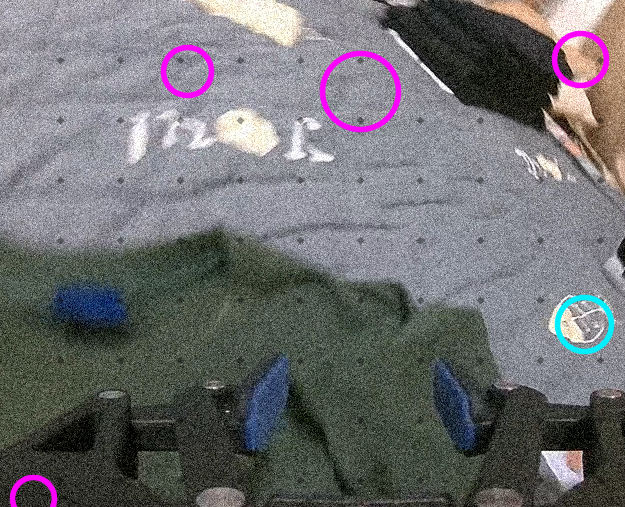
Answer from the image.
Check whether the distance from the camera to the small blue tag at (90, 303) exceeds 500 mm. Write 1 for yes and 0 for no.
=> 0
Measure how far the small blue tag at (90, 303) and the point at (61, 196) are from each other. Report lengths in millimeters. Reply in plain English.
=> 100 mm or so.
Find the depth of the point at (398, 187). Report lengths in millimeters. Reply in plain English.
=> 456 mm.
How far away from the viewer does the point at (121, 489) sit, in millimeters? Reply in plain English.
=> 62 mm.
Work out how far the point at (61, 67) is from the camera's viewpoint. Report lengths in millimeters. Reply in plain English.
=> 378 mm from the camera.
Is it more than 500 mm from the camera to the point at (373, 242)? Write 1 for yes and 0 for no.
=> 0
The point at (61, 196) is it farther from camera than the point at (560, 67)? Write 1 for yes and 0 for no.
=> 0
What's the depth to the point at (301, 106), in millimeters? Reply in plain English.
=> Maybe 493 mm.
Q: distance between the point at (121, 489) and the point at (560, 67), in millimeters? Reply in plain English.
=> I get 960 mm.
